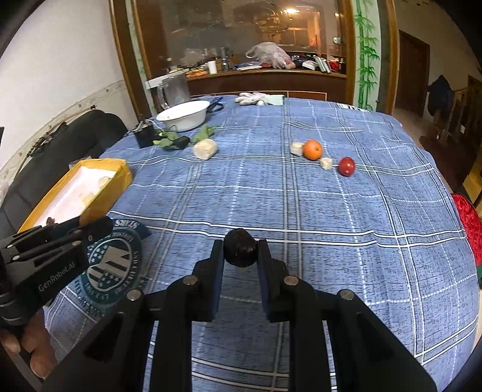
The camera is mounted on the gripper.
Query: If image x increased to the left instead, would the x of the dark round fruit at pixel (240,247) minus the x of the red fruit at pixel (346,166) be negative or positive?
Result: Positive.
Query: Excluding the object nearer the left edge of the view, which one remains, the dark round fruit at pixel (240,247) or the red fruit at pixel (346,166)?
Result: The red fruit.
